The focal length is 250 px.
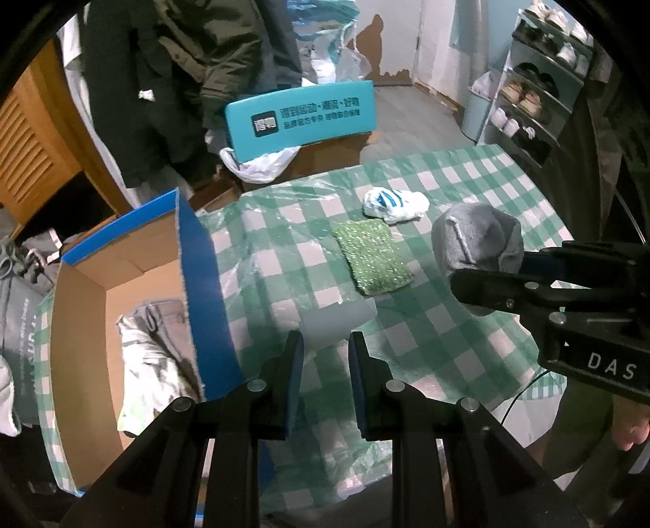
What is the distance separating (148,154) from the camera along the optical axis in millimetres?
407

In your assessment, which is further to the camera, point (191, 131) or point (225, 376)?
point (191, 131)

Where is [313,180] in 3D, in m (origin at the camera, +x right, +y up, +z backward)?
(-0.016, 0.139, -0.356)

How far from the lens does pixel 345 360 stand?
0.250 meters

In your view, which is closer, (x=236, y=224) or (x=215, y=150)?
(x=236, y=224)

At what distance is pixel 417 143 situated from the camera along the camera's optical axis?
1034mm

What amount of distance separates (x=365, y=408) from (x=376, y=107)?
61.50 inches

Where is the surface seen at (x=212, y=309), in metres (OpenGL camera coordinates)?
(-0.110, -0.036, -0.229)

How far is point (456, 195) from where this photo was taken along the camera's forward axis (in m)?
0.369

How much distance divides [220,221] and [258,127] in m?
0.249

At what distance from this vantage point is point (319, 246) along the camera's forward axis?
318 mm

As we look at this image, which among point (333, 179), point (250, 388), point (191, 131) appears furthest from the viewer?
point (191, 131)

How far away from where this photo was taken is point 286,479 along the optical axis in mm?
190

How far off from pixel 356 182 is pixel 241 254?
7.92 inches

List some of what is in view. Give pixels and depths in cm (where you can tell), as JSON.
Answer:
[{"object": "shoe rack", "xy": [536, 89]}, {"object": "open box", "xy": [81, 325]}, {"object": "white-and-blue striped sock", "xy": [394, 205], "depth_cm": 30.2}, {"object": "green-checked tablecloth", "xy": [427, 325], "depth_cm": 27.5}]

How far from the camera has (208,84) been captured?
0.347m

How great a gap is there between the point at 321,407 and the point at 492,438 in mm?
198

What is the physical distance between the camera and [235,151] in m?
0.454
